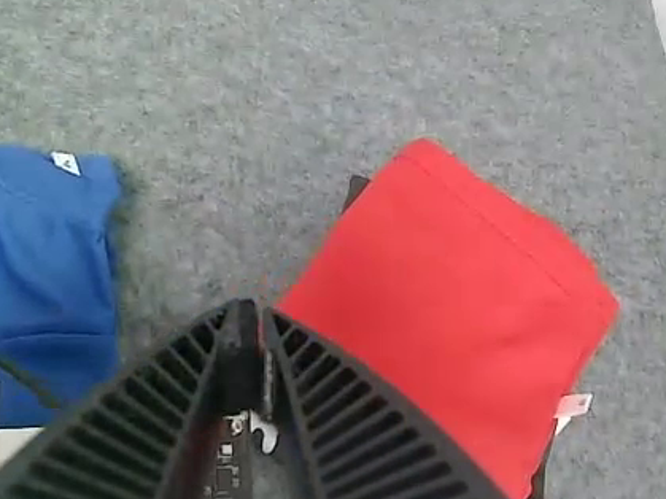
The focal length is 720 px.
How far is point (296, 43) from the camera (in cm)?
46.9
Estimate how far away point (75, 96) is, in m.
0.402
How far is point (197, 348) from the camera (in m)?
0.119
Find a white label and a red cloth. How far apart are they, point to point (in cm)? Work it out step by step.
White label: at (64, 161), depth ≈ 37.1 cm
Red cloth: at (445, 285), depth ≈ 35.7 cm
Difference across the image ≈ 20.3 cm
Depth difference = 37.1 - 35.7 = 1.4 cm
Total distance = √(difference across the image² + depth difference²) = √(20.3² + 1.4²) = 20.3 cm
